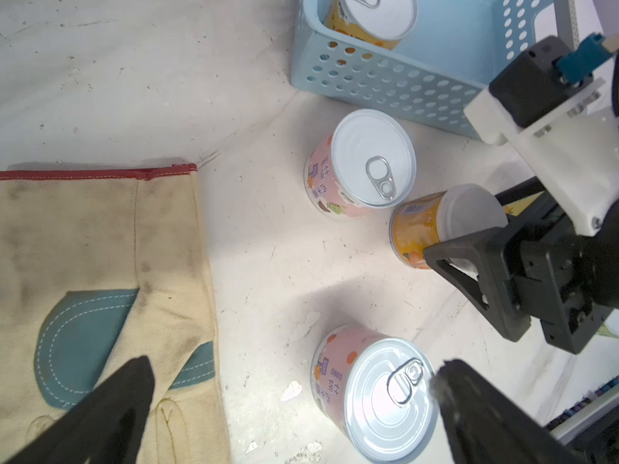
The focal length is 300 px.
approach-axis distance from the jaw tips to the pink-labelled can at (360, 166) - 157 millimeters
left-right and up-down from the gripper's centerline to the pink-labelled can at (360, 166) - right by 48 millimeters, up by 11 millimeters
